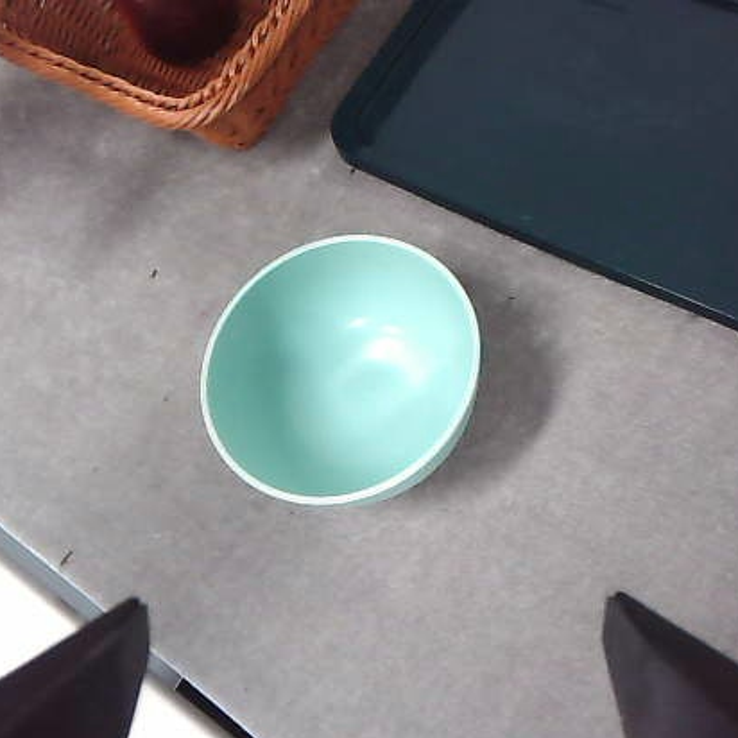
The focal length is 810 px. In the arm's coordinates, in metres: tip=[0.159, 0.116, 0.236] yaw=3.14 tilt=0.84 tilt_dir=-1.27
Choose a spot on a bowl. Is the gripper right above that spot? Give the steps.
Bowl: at (344, 357)
Spot straight below the gripper: (549, 724)
Offset right in the image ≈ -0.081 m
Offset up in the image ≈ 0.166 m
Image right, in the arm's axes = (cos(yaw), sin(yaw)) = (cos(3.14), sin(3.14)) = (-1.000, 0.002)
Image up, in the arm's axes = (-sin(yaw), cos(yaw)) = (-0.002, -1.000)
Move = offset right × image right + offset up × image up = -0.081 × (-1.000, 0.002) + 0.166 × (-0.002, -1.000) = (0.081, -0.166) m
New position = tip + move = (0.159, 0.116) + (0.081, -0.166) = (0.240, -0.050) m
Distance to move = √(0.081² + (-0.166)²) = 0.185 m
Lined up (within 0.02 m)? 0.185 ≥ 0.02, so no
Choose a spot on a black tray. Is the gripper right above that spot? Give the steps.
Black tray: at (717, 153)
Spot straight below the gripper: (549, 724)
Offset right in the image ≈ 0.097 m
Offset up in the image ≈ 0.244 m
Image right, in the arm's axes = (cos(yaw), sin(yaw)) = (cos(3.14), sin(3.14)) = (-1.000, 0.002)
Image up, in the arm's axes = (-sin(yaw), cos(yaw)) = (-0.002, -1.000)
Move = offset right × image right + offset up × image up = 0.097 × (-1.000, 0.002) + 0.244 × (-0.002, -1.000) = (-0.097, -0.244) m
New position = tip + move = (0.159, 0.116) + (-0.097, -0.244) = (0.062, -0.128) m
Distance to move = √((-0.097)² + (-0.244)²) = 0.263 m
Lined up (within 0.02 m)? 0.263 ≥ 0.02, so no
